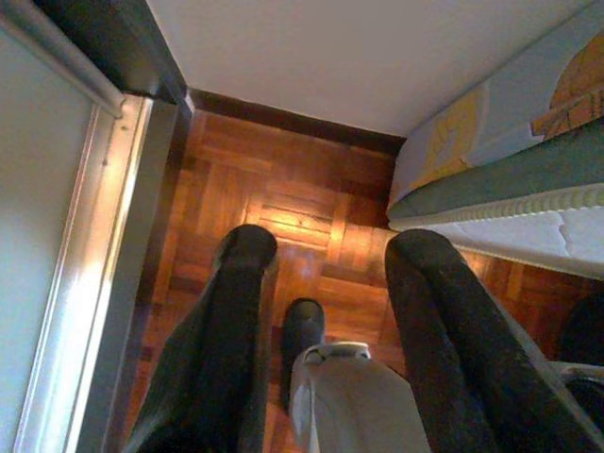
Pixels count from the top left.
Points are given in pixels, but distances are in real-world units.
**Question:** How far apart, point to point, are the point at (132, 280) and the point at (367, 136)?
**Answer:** 43.1 centimeters

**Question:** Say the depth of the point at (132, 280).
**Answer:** 52.8 centimeters

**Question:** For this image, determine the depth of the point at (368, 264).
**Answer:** 67.3 centimeters

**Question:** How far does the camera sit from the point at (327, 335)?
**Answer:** 66.5 centimeters

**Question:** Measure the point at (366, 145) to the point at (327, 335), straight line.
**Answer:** 34.0 centimeters

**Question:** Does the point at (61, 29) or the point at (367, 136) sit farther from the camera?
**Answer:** the point at (367, 136)

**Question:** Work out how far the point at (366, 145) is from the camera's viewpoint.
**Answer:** 66.9 centimeters

